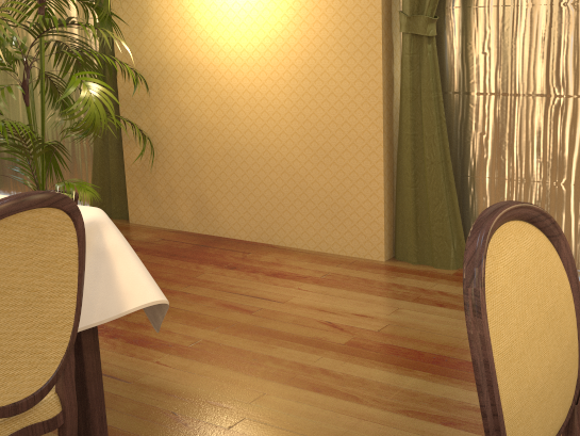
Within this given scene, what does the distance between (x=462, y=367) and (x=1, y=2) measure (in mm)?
4039

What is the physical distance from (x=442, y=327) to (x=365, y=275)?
0.71 meters

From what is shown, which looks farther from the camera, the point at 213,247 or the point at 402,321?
the point at 213,247

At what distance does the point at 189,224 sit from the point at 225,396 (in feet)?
6.96

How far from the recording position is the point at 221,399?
309 centimetres

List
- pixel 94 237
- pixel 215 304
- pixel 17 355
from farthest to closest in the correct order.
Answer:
1. pixel 215 304
2. pixel 94 237
3. pixel 17 355

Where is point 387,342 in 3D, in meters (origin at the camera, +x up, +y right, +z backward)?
(-0.46, 0.36, -3.52)

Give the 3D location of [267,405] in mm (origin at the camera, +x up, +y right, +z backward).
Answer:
(-604, -73, -3032)

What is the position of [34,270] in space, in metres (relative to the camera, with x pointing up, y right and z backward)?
(-0.11, -0.53, -1.92)

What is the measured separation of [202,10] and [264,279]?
1437 mm

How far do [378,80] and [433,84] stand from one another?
249 mm

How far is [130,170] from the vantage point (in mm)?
5288

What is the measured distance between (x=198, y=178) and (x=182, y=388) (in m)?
2.01

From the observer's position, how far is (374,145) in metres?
4.38

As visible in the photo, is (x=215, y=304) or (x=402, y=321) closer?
(x=402, y=321)

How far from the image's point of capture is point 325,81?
14.6 ft

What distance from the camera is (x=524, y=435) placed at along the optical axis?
151 centimetres

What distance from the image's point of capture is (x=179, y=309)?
3938 millimetres

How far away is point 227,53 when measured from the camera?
4.72 meters

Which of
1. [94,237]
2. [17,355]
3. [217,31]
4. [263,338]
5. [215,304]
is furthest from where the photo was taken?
[217,31]

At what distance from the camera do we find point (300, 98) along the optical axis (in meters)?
4.54

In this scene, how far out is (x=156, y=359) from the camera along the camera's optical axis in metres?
3.42

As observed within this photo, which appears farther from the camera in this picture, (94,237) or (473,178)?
(473,178)
